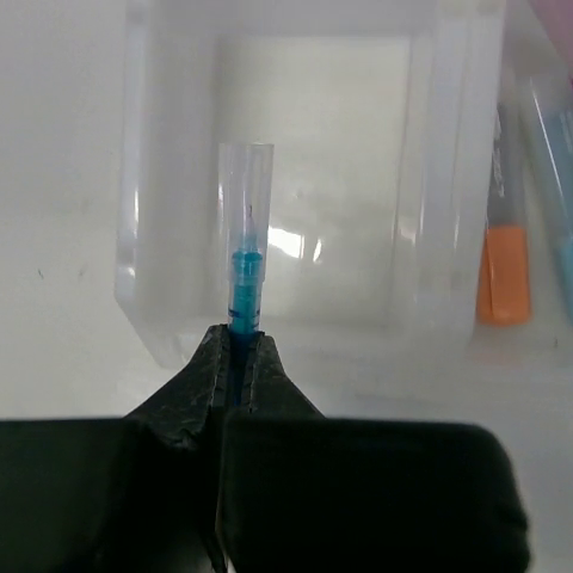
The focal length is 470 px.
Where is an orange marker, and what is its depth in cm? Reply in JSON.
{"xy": [505, 285], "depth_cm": 20.8}
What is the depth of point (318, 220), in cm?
23.9
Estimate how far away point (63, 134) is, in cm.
26.1
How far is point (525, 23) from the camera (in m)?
0.181
